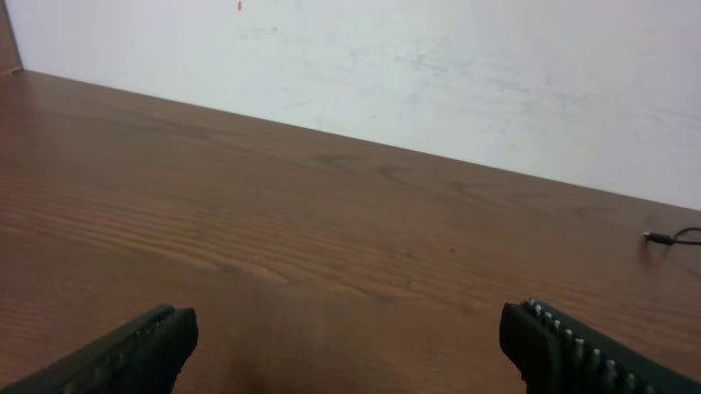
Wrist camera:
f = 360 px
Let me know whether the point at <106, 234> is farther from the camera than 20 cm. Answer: Yes
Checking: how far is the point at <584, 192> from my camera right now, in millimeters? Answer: Approximately 611 mm
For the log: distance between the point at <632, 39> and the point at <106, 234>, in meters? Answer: Approximately 0.717 m
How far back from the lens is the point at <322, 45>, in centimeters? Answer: Approximately 54.2 cm
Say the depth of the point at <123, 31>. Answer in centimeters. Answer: Approximately 54.9 cm
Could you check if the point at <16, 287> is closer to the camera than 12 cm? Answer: No
